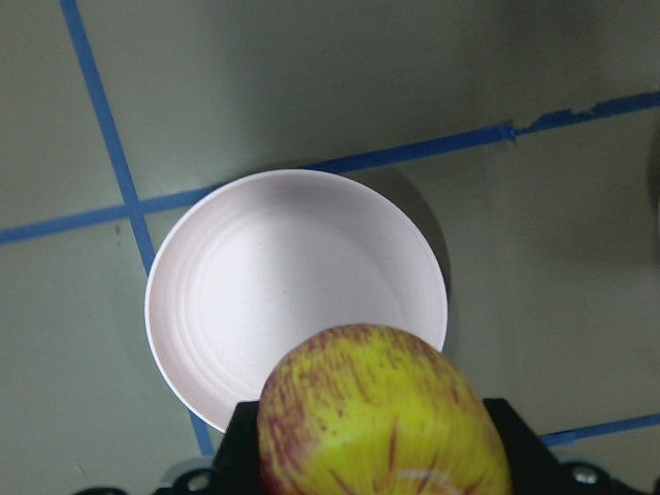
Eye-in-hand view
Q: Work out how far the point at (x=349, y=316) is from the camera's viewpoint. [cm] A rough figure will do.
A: Around 34 cm.
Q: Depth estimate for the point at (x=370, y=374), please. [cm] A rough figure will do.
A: About 14 cm from the camera.
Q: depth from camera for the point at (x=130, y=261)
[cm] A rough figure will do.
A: Approximately 33 cm.
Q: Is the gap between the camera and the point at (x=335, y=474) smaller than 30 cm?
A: Yes.
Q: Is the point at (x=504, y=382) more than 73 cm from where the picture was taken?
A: No.
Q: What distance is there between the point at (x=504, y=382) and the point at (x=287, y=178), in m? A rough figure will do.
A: Close to 0.22 m.
